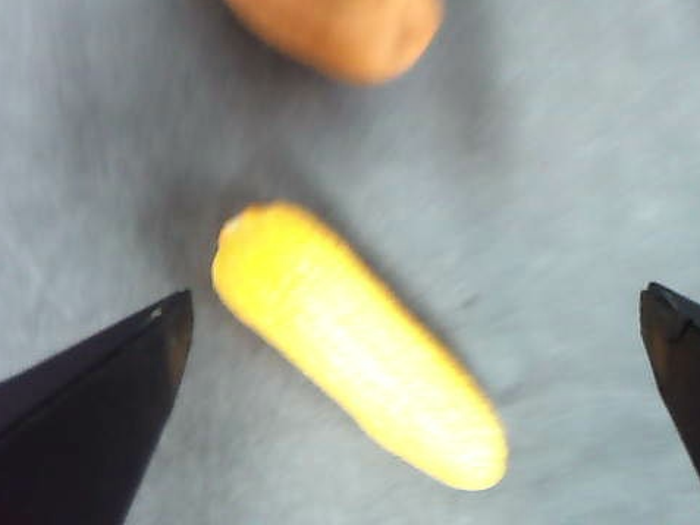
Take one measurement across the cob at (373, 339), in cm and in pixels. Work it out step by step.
Physical size ≈ 4.1 cm
Endpoints: (326, 392), (403, 307)
Size in pixels = √((403 − 326)² + (392 − 307)²) = 115 px
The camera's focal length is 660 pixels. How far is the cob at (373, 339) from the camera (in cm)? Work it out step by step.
Distance = focal length × physical size ÷ size in pixels = 660 × 4.1 ÷ 115 = 23.5 cm
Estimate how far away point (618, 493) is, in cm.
28.9
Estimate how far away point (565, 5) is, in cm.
33.2
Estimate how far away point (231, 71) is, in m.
0.281
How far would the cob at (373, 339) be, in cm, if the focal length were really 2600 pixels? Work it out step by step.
Distance = focal length × physical size ÷ size in pixels = 2600 × 4.1 ÷ 115 = 92.7 cm
